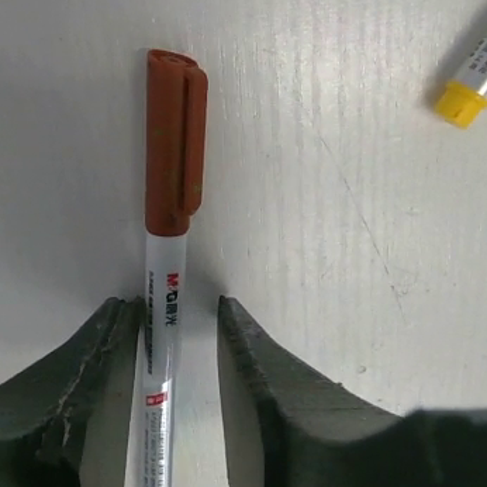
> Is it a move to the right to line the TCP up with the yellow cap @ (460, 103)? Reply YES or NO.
YES
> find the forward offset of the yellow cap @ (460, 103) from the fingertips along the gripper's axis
0.9 in
